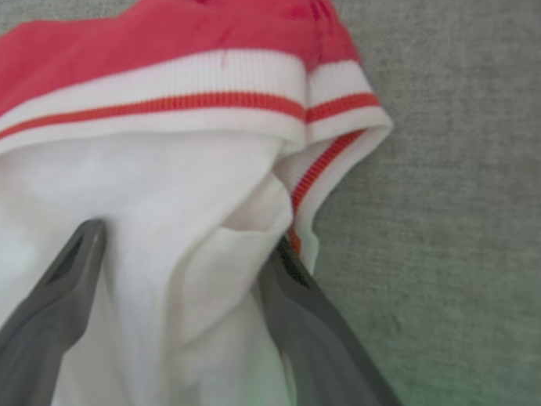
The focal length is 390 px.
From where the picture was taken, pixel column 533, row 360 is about 8.4 centimeters away.
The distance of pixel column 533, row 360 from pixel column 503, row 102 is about 5.0 centimeters.
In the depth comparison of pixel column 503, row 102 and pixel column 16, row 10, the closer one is pixel column 503, row 102.
